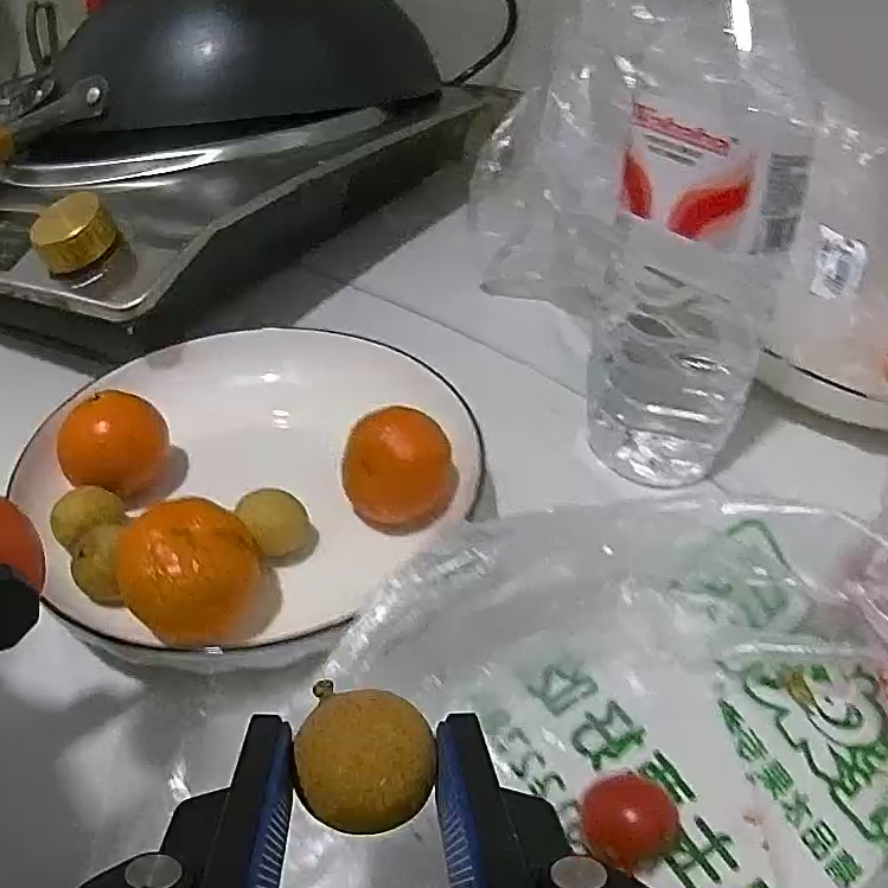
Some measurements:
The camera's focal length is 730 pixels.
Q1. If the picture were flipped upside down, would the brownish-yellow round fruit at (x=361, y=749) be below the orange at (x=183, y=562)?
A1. no

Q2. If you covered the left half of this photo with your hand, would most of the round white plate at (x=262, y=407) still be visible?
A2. no

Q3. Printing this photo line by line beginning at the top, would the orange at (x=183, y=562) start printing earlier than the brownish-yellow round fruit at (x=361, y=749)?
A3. yes

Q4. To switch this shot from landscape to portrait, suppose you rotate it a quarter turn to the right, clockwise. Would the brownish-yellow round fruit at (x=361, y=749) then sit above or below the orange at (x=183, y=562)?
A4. below

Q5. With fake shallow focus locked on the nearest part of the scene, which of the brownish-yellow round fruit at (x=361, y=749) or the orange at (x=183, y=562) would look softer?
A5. the orange

